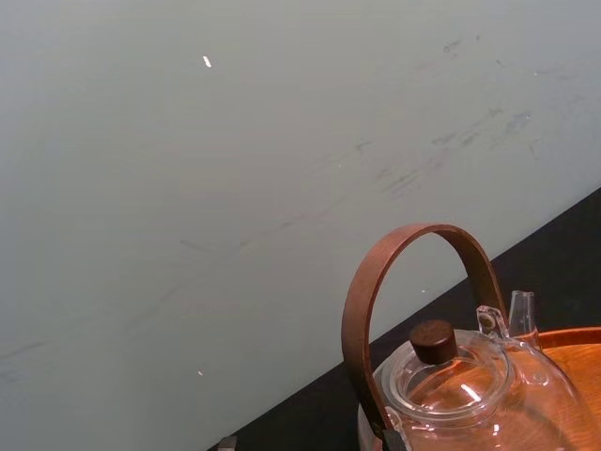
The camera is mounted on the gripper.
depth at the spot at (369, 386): 17.0 cm
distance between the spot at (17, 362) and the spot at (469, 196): 52.4 cm
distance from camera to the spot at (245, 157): 37.9 cm
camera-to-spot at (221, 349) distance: 40.8 cm
